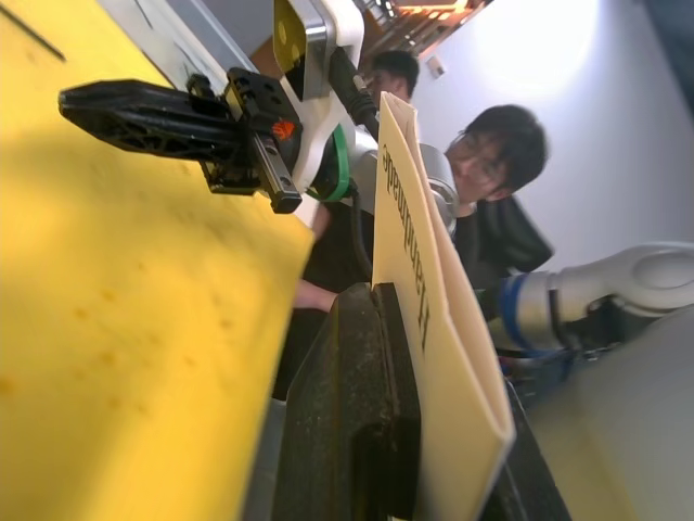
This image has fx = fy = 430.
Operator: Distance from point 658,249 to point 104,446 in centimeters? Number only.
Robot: 35.0
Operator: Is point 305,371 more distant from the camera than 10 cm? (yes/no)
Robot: No
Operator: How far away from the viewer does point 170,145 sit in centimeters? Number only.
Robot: 21.1
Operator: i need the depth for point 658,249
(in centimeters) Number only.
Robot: 29.8
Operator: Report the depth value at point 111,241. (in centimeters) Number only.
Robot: 23.3
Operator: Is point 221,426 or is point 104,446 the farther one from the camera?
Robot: point 221,426
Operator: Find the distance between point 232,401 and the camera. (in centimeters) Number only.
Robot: 24.0
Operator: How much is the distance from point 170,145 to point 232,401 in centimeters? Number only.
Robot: 14.1
